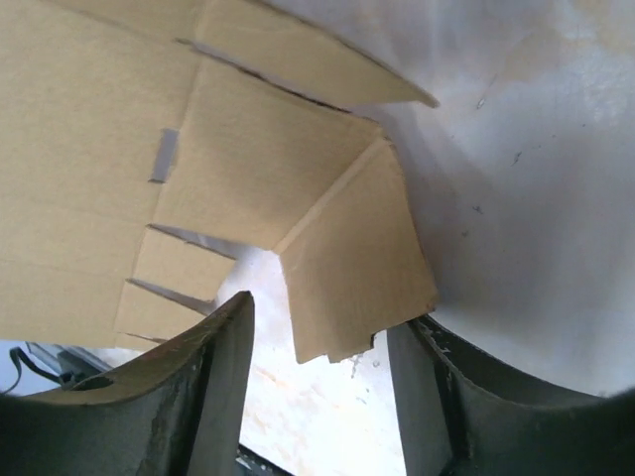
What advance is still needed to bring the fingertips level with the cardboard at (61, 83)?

About 4.1 centimeters

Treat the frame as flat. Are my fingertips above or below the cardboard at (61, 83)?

Below

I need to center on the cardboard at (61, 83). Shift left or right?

Left

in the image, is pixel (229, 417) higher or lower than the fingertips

Lower

